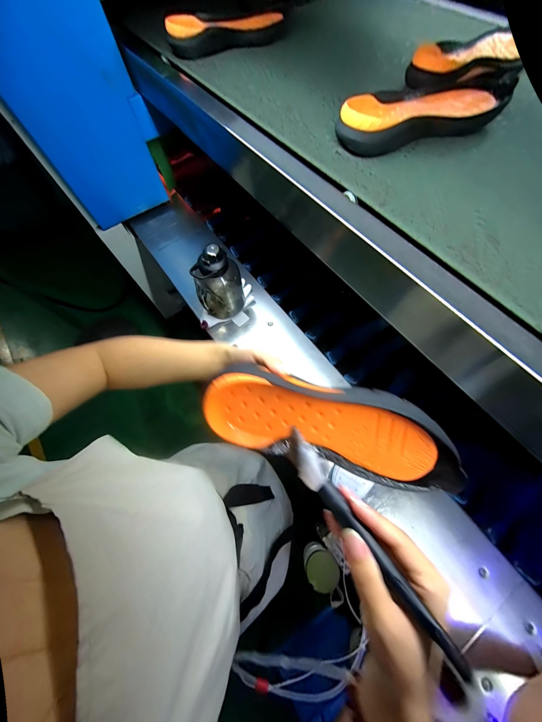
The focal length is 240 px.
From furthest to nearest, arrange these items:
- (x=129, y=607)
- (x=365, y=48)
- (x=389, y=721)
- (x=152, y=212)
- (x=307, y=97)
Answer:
(x=152, y=212), (x=365, y=48), (x=307, y=97), (x=389, y=721), (x=129, y=607)

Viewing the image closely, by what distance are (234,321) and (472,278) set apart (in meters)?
0.588

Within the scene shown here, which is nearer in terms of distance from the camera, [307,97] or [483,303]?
[483,303]

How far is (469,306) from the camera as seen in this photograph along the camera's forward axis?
11.20 inches

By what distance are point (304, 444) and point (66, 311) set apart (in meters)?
1.845

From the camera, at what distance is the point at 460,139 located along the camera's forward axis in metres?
0.399

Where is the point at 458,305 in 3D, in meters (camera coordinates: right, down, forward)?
(0.223, -0.066, 0.288)

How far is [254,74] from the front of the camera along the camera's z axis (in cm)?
50.3

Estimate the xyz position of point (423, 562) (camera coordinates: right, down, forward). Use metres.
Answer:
(0.106, 0.140, 0.169)

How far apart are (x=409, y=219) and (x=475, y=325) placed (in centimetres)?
17.6

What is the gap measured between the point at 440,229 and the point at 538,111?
1.092ft

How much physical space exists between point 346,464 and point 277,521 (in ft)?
1.258

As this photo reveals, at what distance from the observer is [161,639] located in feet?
0.480

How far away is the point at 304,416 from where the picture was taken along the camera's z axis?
0.294 m

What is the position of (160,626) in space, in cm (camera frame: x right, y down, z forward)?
(-6.8, 16.2, 14.9)

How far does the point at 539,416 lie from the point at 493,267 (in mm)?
383

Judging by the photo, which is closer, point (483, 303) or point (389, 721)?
point (389, 721)

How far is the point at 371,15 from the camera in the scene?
0.581 m

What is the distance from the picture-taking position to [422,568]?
0.168 metres

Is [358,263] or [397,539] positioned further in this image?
[358,263]

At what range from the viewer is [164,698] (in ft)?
0.455

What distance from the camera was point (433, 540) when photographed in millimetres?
537

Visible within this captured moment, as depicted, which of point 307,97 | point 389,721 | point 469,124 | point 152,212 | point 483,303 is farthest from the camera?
point 152,212
